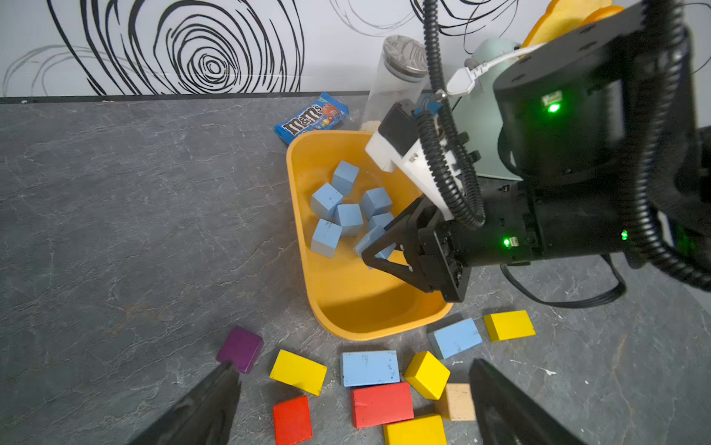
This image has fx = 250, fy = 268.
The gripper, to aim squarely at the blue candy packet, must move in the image up.
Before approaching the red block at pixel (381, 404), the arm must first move 0.028 meters to the right and 0.169 meters down.
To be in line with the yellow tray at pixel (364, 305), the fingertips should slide 0.013 meters to the right.
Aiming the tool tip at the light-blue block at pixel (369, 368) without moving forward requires 0.016 meters to the right and 0.151 meters down.
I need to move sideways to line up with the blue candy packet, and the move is 0.045 meters to the left.
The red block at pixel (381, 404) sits 0.244 meters from the camera.
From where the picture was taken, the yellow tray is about 0.297 meters away.
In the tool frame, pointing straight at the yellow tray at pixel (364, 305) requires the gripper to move down.
